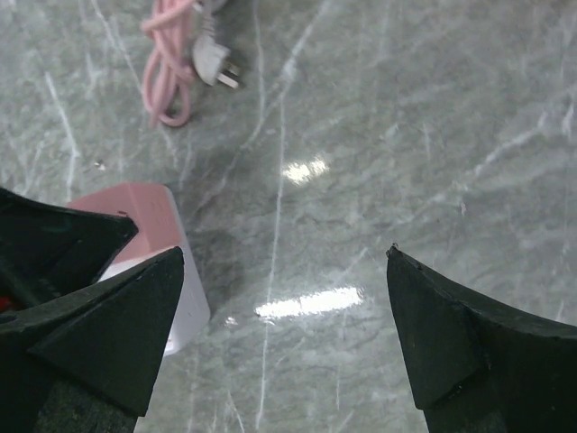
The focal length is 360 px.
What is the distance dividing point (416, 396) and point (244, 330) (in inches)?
10.38

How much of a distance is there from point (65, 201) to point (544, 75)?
0.48 meters

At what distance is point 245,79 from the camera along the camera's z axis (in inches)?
12.69

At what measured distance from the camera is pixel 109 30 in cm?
36.2

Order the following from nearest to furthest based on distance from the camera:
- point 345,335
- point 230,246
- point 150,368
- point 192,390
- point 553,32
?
point 150,368 < point 553,32 < point 345,335 < point 230,246 < point 192,390

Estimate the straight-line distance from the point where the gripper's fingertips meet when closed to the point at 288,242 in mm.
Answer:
179

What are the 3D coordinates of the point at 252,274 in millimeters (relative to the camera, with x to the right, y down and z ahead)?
(-41, 58, 343)

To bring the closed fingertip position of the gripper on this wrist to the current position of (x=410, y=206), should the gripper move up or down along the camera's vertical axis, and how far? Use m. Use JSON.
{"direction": "up", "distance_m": 0.026}

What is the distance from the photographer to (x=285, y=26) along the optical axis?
0.30 meters

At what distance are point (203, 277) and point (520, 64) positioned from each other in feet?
1.08

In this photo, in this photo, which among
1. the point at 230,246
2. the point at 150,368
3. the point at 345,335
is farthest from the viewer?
the point at 230,246

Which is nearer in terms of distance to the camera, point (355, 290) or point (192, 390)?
point (355, 290)

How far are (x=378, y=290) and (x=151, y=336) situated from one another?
0.23m

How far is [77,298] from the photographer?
9.3cm

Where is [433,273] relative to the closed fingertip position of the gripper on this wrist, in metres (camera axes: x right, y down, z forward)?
(0.049, 0.000, -0.036)

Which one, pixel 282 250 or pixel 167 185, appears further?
pixel 167 185

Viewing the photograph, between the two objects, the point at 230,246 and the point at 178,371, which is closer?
the point at 230,246

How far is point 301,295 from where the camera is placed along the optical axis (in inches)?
12.99

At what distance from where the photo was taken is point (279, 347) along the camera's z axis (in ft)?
1.13

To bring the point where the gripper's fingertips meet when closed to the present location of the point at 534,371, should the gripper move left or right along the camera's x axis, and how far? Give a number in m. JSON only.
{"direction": "right", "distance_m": 0.043}

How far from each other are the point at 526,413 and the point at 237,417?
0.37 metres

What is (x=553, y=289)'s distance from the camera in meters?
0.27

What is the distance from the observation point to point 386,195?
0.969 feet

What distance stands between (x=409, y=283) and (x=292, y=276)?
8.62 inches

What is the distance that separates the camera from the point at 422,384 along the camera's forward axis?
106 mm

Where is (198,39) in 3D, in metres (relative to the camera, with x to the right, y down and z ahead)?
(-0.082, -0.150, 0.300)

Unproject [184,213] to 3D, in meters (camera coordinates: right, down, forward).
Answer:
(-0.113, -0.001, 0.360)
